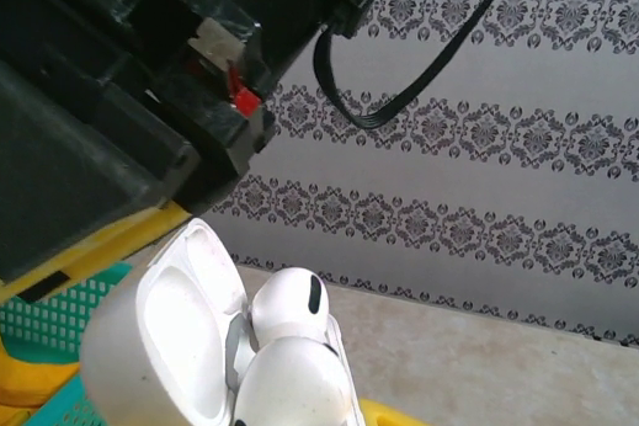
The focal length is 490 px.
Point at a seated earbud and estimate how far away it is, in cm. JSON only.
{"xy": [293, 403], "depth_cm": 5.9}
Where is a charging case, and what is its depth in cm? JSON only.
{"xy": [168, 350], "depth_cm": 5.7}
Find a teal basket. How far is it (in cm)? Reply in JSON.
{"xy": [38, 331], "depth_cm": 48.0}
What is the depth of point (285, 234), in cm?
73.3
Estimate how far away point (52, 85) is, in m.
0.099
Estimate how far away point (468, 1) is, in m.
0.534
